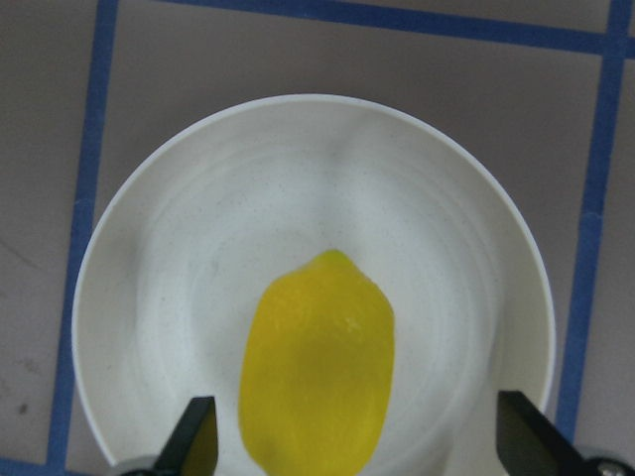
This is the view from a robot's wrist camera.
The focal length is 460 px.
Depth of pixel (34, 457) from the viewer? A rough figure will do. 9 inches
Give me the depth of pixel (221, 332). A rough figure will do. 8 inches
Estimate the distance between the camera and pixel (66, 241). A rough figure will do. 9 inches
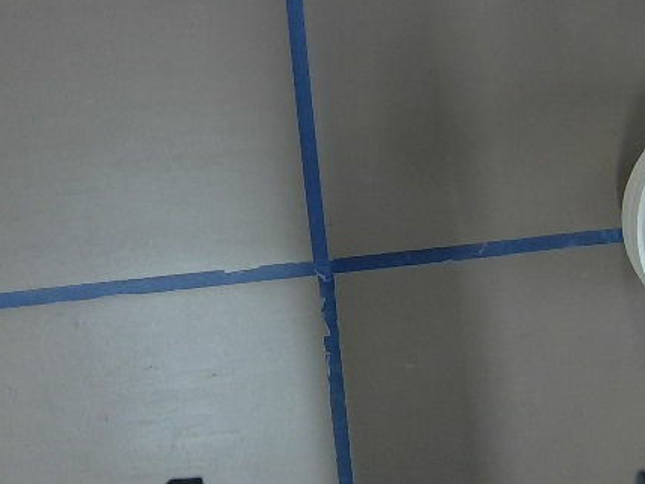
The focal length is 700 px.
Depth of pixel (27, 187) from the viewer? A rough figure will do. 17 inches
Give me the depth of pixel (11, 407). A rough figure will do. 18 inches
Estimate the distance between the camera and pixel (492, 318). A rough figure will do. 18 inches
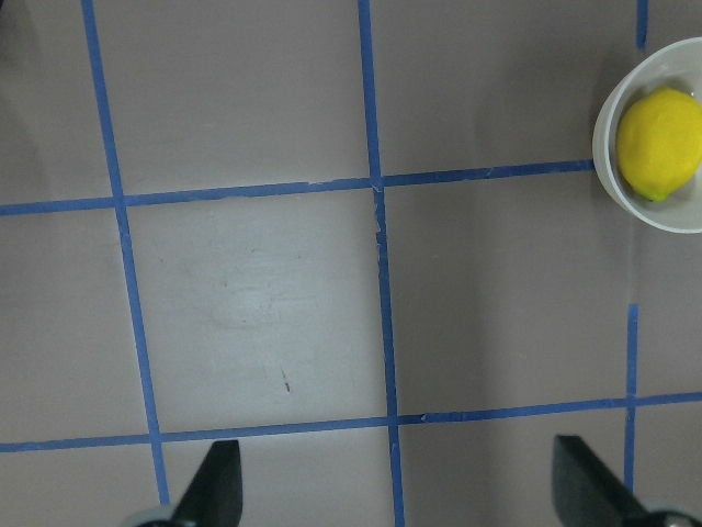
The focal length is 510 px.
Depth of pixel (684, 505) from the viewer? A rough figure will do. 21 inches
Give me the depth of pixel (309, 26). A rough figure will do. 17 inches
Estimate the distance between the camera and pixel (15, 32). A rough figure will do. 17 inches
